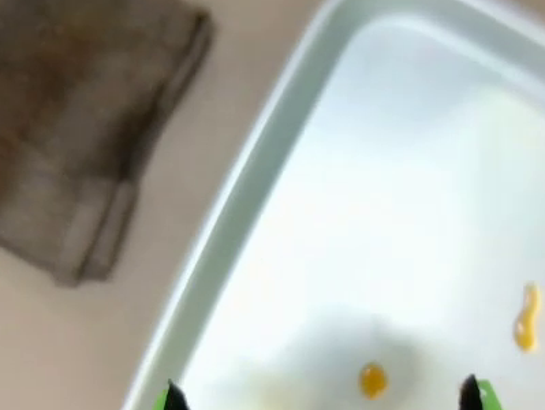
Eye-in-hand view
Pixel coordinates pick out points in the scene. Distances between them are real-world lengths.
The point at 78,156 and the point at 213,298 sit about 0.100 m from each other.
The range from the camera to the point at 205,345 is 0.233 m.
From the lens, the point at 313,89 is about 0.241 m away.
